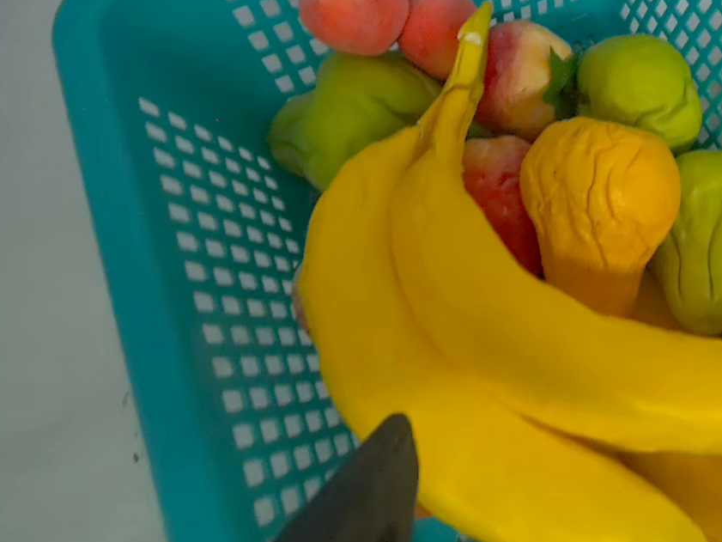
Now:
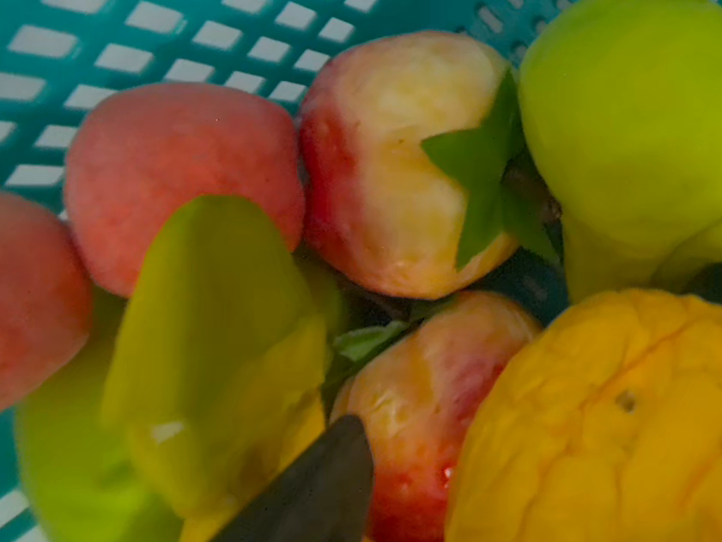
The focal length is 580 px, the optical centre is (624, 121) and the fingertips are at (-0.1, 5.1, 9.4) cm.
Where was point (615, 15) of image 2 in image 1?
[635, 40]
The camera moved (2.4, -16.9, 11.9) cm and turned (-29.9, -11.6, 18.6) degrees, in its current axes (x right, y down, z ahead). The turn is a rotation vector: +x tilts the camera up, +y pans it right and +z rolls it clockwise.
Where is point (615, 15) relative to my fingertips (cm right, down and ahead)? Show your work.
Match in image 1: (635, 40)
Lens distortion: small
Corrected for the turn = (635, 40) rotated by (29.9, 11.6, -18.6) degrees = (680, -352)
Disparity in y = -352 - 15 = -367 px
Pixels from centre = -352 - 121 = -473 px
Depth = (focal length * move down - pixels from centre * move ahead) / disparity = (580 * (-16.9) - (-473) * 11.9) / (-367) = (-9802 - (-5628.7)) / (-367) = -4173.3 / (-367) = 11.4 cm
Right of the camera: about -0.2 cm
Down from the camera: about -1.9 cm
Offset = (right, down, depth) - fingertips = (-0.2, -1.9, 11.4) - (-0.1, 5.1, 9.4) = (-0.1, -7.0, 2.0) cm
Between the fingers? no
